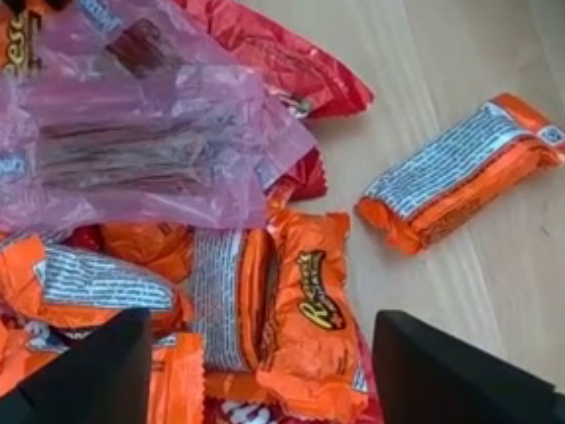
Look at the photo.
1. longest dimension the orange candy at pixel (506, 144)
Approx. 75 millimeters.
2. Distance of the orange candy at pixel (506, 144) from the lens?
Approx. 226 millimeters.
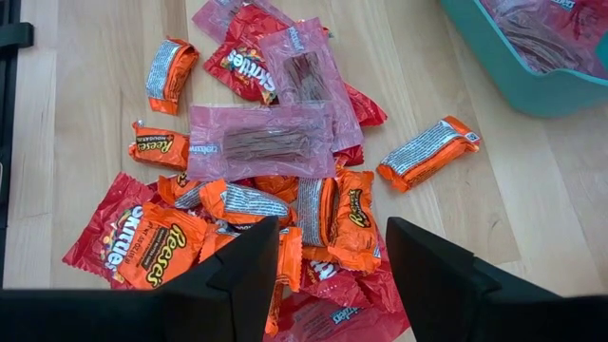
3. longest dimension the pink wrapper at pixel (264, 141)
Approx. 109 millimeters.
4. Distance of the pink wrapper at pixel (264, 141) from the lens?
Approx. 232 millimeters.
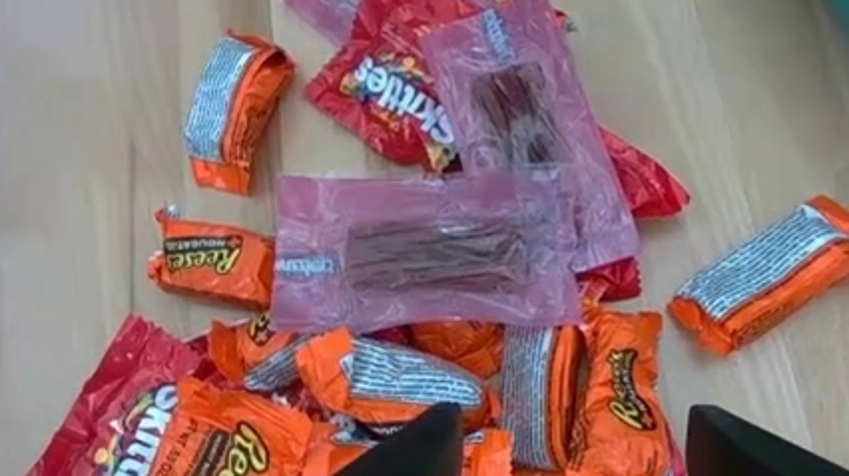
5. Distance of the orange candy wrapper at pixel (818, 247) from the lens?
Approx. 225 millimeters.
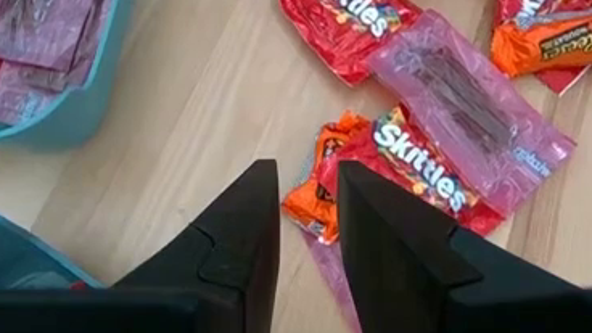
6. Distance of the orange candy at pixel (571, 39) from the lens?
Approx. 279 millimeters.
